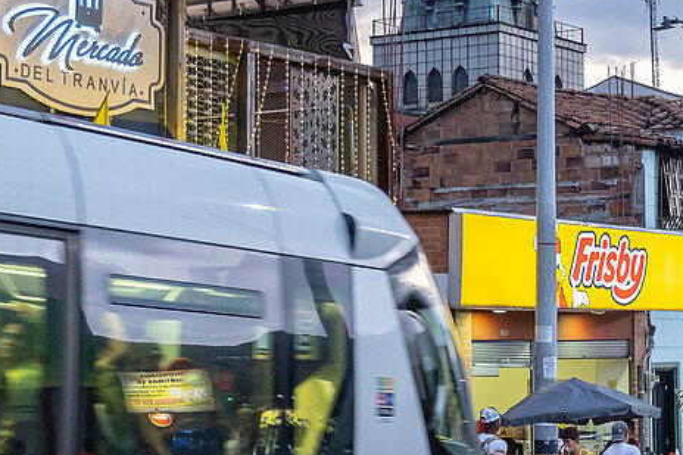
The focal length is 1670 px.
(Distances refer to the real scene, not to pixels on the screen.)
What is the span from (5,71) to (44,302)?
923 cm

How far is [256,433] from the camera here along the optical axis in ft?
33.1

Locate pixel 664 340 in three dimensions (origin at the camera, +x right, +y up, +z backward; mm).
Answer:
(6269, -2203, -32194)

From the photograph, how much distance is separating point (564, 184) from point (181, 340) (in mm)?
23887

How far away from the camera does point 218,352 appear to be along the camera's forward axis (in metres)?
9.88

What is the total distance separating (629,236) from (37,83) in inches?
584

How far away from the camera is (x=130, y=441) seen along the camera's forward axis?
30.5 ft

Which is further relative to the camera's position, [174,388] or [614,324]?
[614,324]

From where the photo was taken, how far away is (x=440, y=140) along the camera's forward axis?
34269 mm

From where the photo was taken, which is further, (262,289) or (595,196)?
(595,196)

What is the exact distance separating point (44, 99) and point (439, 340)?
780cm

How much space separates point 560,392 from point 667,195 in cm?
1365

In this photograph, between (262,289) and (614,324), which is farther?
(614,324)

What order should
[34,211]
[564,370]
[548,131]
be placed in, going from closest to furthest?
[34,211], [548,131], [564,370]

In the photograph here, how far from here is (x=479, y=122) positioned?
3387cm

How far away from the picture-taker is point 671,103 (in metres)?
38.3

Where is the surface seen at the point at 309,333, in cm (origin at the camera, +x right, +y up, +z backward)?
(-20, -66, -1050)

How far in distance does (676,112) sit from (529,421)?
1778cm

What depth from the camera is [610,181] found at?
3234cm

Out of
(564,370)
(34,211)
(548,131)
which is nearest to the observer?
(34,211)

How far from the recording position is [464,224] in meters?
25.9

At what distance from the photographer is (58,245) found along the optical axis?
355 inches

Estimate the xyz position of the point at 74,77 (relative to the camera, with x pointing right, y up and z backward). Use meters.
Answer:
(-2.91, 1.64, -18.38)
